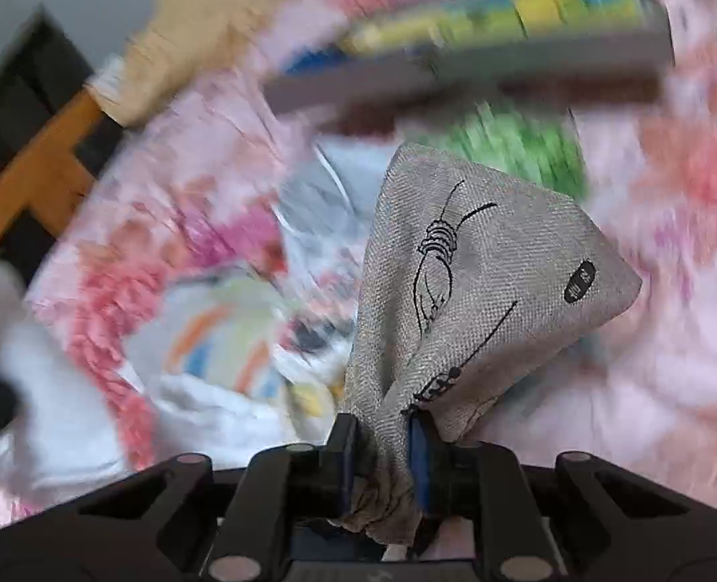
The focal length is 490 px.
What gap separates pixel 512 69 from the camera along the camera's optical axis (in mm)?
322

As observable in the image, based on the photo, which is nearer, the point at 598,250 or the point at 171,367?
the point at 598,250

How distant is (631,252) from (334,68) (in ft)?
0.912

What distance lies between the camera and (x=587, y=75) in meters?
0.349

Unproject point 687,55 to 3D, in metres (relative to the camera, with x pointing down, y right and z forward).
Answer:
(-0.196, 0.266, 0.308)

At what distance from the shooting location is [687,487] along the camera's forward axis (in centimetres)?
15.8

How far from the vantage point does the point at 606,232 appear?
254 millimetres

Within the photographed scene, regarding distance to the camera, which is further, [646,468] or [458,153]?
[458,153]

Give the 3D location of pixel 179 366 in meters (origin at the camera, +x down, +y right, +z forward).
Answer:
(0.044, -0.107, 0.281)

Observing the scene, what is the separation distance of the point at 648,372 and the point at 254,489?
0.192 metres

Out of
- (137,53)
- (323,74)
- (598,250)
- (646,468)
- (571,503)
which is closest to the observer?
(571,503)

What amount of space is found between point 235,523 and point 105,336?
1.256 feet

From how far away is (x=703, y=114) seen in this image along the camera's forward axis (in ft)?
0.862

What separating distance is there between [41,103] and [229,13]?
1.407 meters

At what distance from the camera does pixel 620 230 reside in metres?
0.247

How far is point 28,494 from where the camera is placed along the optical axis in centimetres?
14.1

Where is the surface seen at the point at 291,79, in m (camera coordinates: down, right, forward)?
(-0.187, -0.061, 0.410)

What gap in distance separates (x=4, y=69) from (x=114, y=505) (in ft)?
7.012

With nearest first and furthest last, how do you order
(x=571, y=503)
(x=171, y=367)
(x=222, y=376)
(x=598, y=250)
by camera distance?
(x=571, y=503)
(x=598, y=250)
(x=222, y=376)
(x=171, y=367)

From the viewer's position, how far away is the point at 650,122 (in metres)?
0.294

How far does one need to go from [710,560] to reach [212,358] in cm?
26.1

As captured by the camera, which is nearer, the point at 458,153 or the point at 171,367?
the point at 171,367

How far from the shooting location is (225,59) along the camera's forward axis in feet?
2.429
